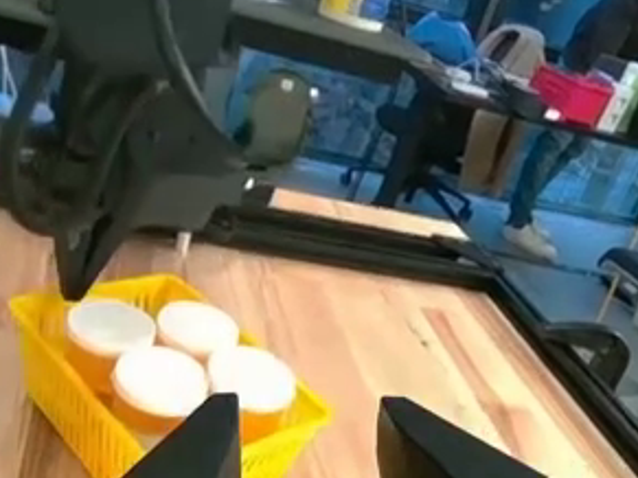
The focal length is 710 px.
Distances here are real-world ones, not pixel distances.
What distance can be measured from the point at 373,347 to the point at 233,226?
18.1cm

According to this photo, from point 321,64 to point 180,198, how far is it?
2.798 feet

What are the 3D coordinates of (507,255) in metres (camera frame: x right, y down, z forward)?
(0.891, 0.085, 3.486)

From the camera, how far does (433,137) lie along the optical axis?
3.355 m

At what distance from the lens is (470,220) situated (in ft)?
12.029

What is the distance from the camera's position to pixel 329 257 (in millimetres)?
669

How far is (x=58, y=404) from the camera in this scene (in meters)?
0.342

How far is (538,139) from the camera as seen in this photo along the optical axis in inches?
133.06

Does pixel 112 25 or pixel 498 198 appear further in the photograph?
pixel 498 198

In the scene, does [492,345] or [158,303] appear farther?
[492,345]

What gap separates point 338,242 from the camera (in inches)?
27.26

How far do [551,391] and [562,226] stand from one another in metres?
3.408

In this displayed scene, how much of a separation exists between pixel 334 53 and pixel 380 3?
0.118 metres

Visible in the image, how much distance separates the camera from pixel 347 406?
47.0 centimetres

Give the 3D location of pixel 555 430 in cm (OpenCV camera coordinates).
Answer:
(17.0, 13.9, 51.8)

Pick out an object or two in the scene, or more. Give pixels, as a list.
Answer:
- table (415, 408)

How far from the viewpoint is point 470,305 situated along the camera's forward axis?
2.225ft

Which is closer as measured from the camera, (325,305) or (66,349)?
(66,349)
